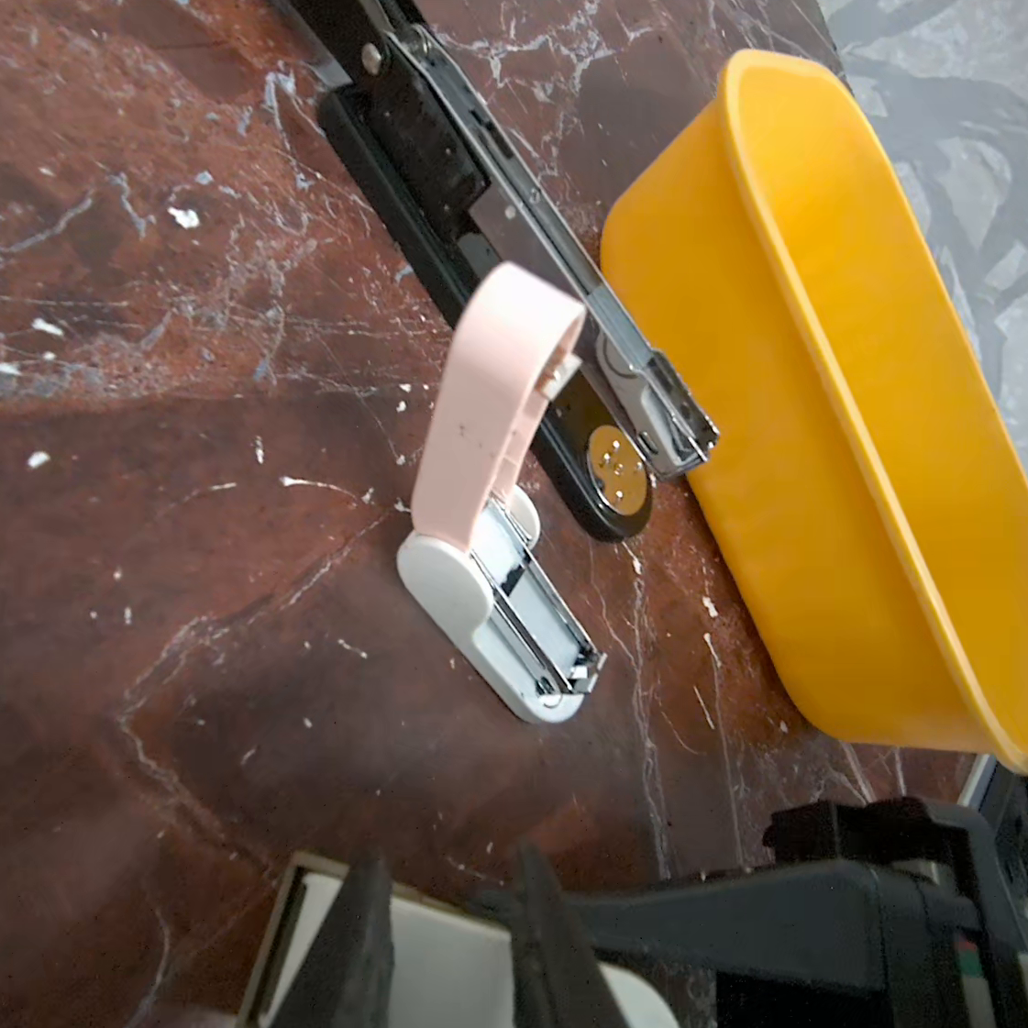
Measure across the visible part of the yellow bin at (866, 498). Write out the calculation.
Real size: about 21.1 cm
Edges: (704, 111), (971, 750)
Size in the image = sqrt((971 - 704)^2 + (750 - 111)^2) = 693 px
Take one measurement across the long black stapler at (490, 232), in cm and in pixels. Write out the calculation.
Real size: about 4.2 cm
Edges: (421, 281), (545, 194)
Size in the image = sqrt((545 - 421)^2 + (281 - 194)^2) = 151 px
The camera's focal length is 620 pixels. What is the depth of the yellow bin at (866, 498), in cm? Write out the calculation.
Depth = focal length * real size / size in the image = 620 * 21.1 / 693 = 18.9 cm
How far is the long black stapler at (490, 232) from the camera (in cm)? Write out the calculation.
Depth = focal length * real size / size in the image = 620 * 4.2 / 151 = 17.2 cm
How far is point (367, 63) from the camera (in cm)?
16.1
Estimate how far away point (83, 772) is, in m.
0.11
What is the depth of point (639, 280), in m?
0.22
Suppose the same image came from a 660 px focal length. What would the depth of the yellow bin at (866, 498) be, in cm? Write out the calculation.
Depth = focal length * real size / size in the image = 660 * 21.1 / 693 = 20.1 cm
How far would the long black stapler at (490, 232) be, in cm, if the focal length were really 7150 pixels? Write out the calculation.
Depth = focal length * real size / size in the image = 7150 * 4.2 / 151 = 198.9 cm
